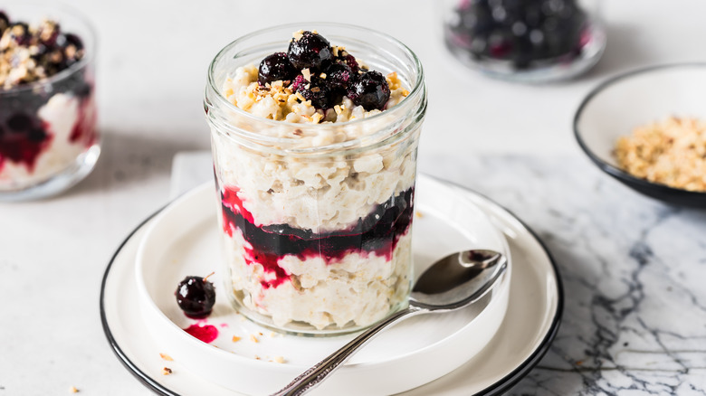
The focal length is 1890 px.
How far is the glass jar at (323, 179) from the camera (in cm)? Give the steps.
Edge pixels: (316, 23), (316, 336)
Actual size: about 11.9 cm
Size in pixels = 336 - 23 = 313 px
Distance from the camera = focal length * actual size / size in pixels = 1890 * 11.9 / 313 = 71.9 cm
